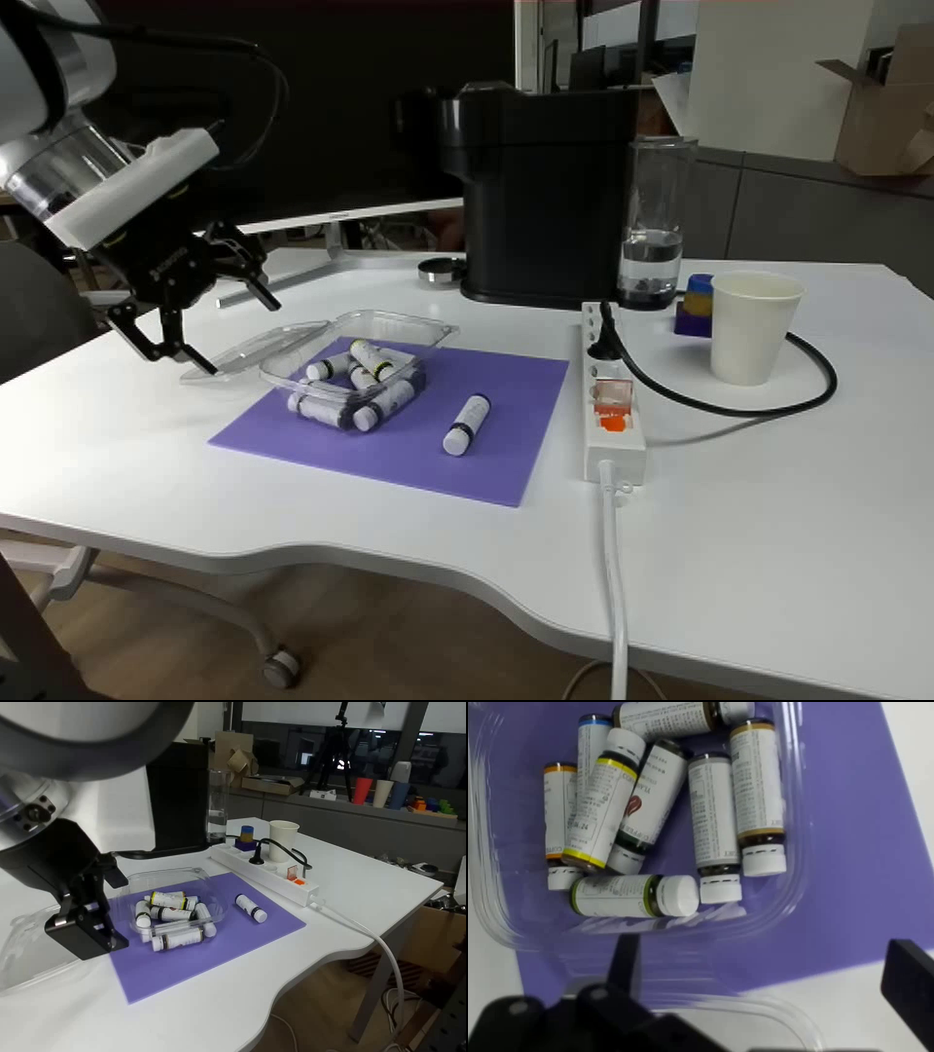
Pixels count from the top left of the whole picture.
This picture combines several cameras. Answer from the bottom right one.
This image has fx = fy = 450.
The width across the green-banded bottle located at (615, 896) works out to 2.4 cm.
